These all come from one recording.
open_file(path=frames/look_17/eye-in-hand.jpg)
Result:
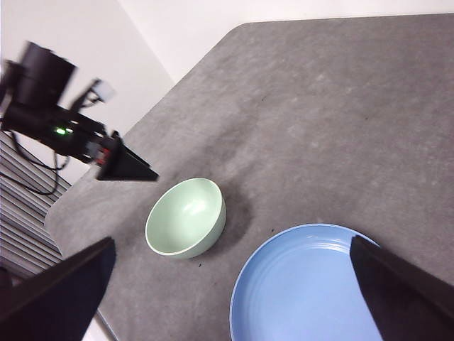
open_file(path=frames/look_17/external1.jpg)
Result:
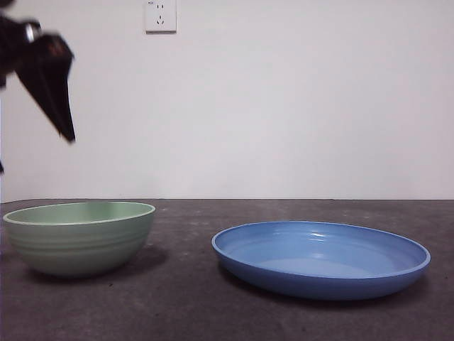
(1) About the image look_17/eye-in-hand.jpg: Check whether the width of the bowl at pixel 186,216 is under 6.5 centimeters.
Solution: no
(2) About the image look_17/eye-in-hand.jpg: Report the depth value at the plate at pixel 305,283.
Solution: 39.1 centimeters
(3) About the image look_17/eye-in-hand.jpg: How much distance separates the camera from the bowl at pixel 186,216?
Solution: 55.7 centimeters
